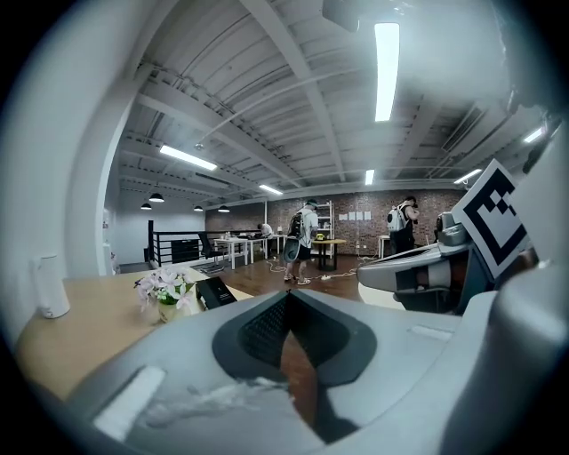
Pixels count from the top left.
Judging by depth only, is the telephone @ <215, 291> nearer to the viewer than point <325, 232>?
Yes
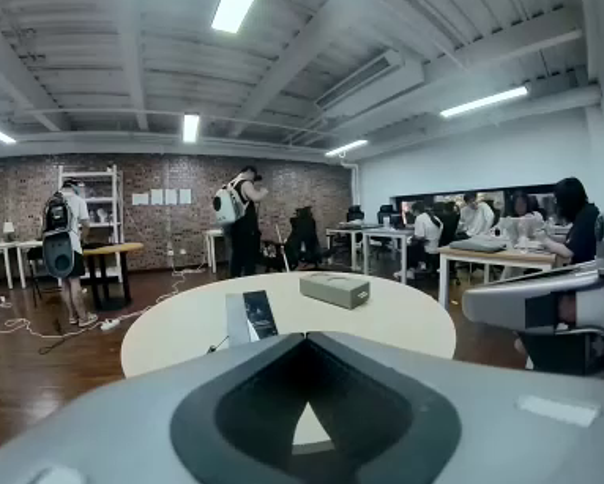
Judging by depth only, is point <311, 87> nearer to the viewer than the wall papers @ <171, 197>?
Yes
